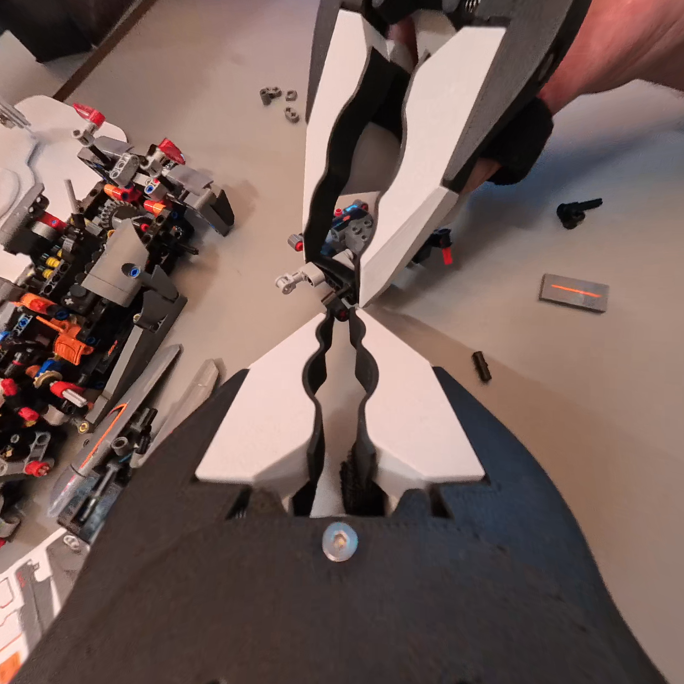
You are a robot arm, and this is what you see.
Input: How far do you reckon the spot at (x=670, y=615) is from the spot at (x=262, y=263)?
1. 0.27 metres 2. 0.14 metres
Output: 1
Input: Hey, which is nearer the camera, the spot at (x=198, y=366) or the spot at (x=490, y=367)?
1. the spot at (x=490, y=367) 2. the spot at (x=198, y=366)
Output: 1
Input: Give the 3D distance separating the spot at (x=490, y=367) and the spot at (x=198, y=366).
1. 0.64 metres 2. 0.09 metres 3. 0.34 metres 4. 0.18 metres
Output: 4
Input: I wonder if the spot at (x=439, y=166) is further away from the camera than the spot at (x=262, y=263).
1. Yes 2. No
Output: 2
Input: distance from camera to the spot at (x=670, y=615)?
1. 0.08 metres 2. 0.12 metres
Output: 2
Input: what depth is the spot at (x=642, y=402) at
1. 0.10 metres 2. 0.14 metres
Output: 2
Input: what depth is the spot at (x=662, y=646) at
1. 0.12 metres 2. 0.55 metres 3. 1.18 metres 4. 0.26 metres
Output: 1
